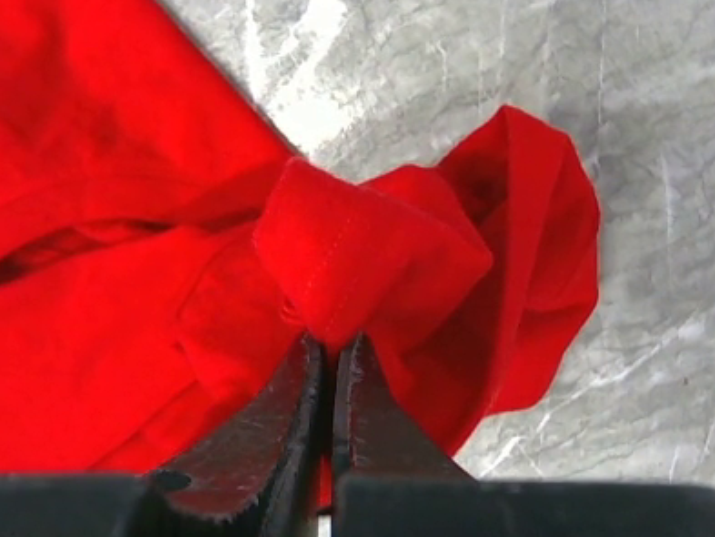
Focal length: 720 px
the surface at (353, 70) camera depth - 247 millimetres
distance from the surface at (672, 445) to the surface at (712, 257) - 69 millimetres
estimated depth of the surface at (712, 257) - 237 millimetres
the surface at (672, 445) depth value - 254 millimetres
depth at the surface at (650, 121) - 232 millimetres
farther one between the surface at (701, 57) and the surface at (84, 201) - the surface at (84, 201)
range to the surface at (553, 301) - 228 millimetres
